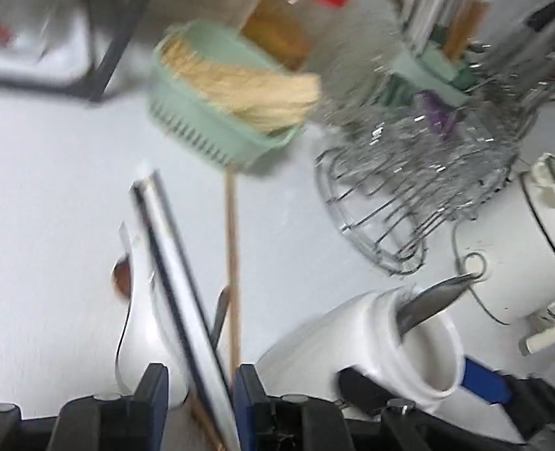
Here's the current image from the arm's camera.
Find the real distance, not the image one, between the white ceramic spoon at (146, 336) and the jar at (373, 355). (Unit: cm) Number only. 14.6
Find the real distance, not the image one, between the spot at (400, 268) and the spot at (466, 158). (Unit: cm) Number only. 15.1
Find the real distance, not the image one, between the spot at (334, 134) and the spot at (340, 224). (Unit: cm) Number only. 10.8
Find the real distance, not the image one, between the spot at (36, 65) and the spot at (323, 439). (Unit: cm) Number only. 37.3
What's the distance from my viewpoint to the white ceramic spoon at (146, 336)? (Unit: cm) Number only. 30.3
I want to know how far the jar at (373, 355) is from the camera. (Unit: cm) Number only. 24.5
